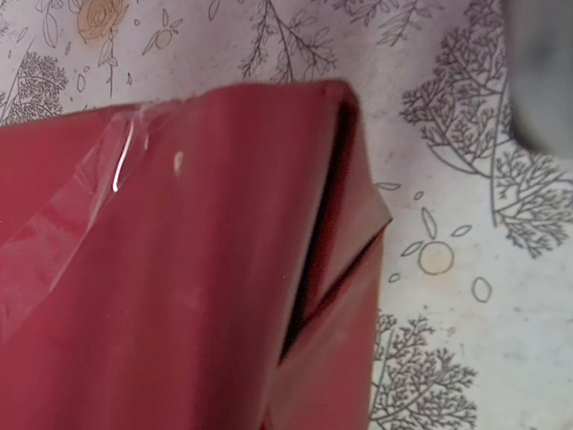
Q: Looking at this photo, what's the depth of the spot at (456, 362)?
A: 148 millimetres
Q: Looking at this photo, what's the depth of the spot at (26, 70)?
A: 240 millimetres
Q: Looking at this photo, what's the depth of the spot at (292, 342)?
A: 92 millimetres
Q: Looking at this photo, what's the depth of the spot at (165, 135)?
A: 98 millimetres
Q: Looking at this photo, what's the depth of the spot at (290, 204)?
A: 85 millimetres
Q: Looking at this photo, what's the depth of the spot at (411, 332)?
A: 154 millimetres
